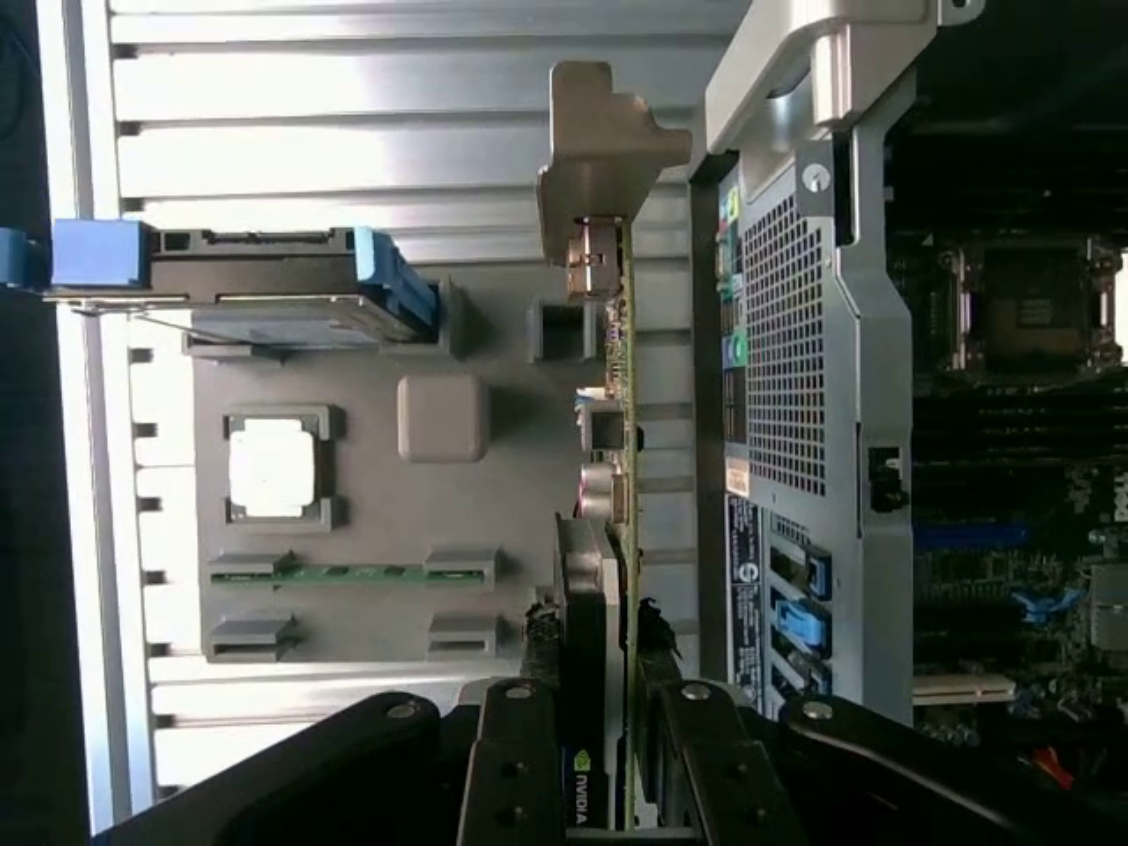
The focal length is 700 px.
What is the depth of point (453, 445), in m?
0.230
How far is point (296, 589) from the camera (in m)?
0.369
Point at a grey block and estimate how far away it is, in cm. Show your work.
Position in the image: (441, 409)
Endpoints: (397, 418), (487, 418)
Apparent size = 487 − 397 = 90 px
Physical size ≈ 3.0 cm
Distance = focal length × physical size / apparent size = 700 × 3.0 / 90 = 23.3 cm
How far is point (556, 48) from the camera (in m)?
0.368
